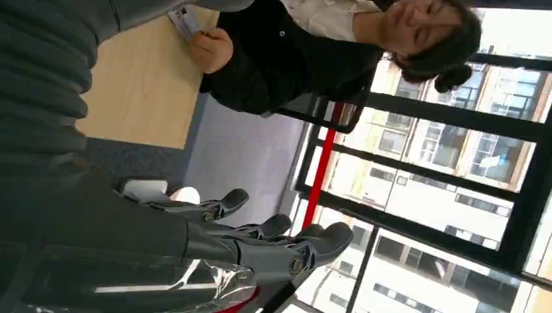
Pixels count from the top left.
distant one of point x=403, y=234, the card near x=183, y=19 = point x=403, y=234
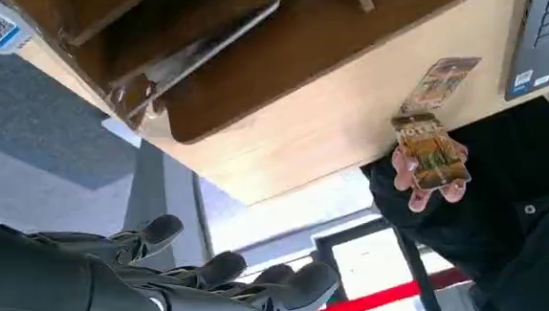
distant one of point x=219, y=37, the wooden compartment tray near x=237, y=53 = wooden compartment tray near x=237, y=53
